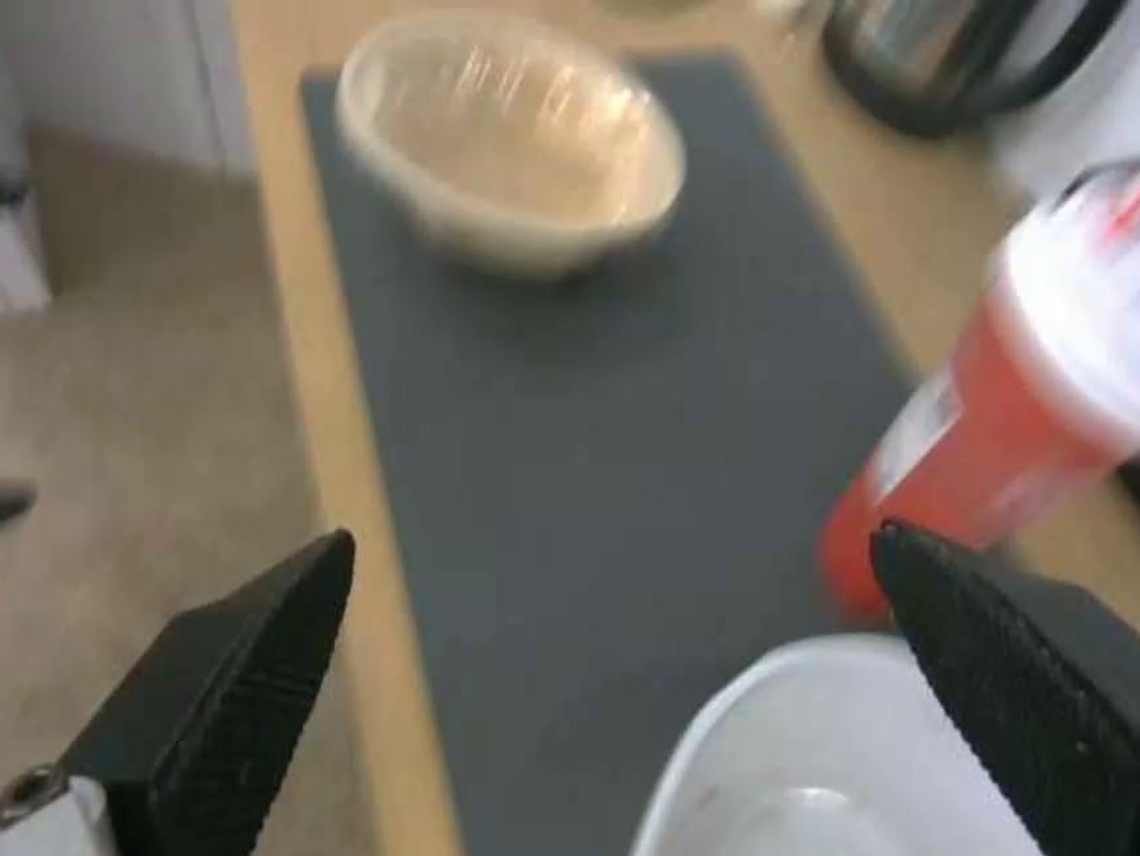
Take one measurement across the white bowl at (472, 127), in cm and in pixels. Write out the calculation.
Real size ~ 20.6 cm
Opposite edges: (342, 69), (667, 215)
Size in pixels = sqrt((667 - 342)**2 + (215 - 69)**2) = 356 px
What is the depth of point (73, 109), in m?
1.332
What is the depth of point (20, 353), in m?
1.157
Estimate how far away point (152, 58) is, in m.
1.245
